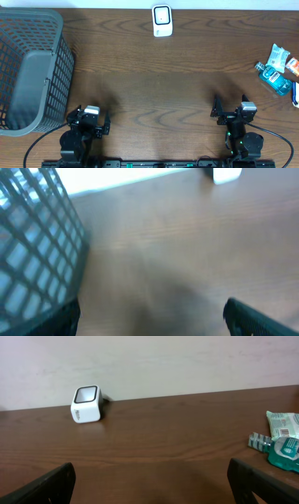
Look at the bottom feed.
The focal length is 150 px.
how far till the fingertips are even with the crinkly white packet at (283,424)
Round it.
Around 9 inches

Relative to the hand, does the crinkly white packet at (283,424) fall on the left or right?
Right

